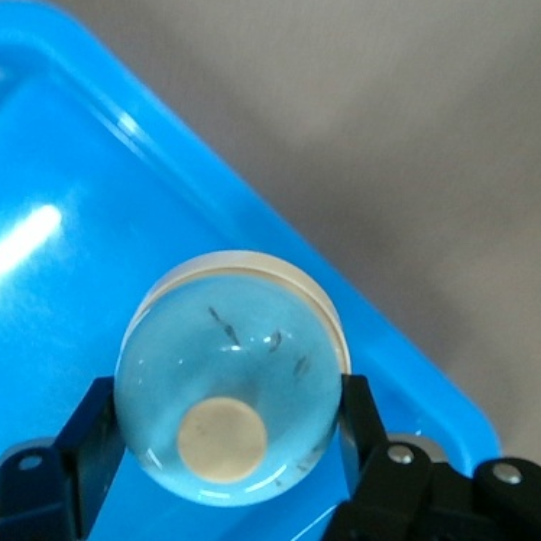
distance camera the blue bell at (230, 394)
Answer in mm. Approximately 127 millimeters.
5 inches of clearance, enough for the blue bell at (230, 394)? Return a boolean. True
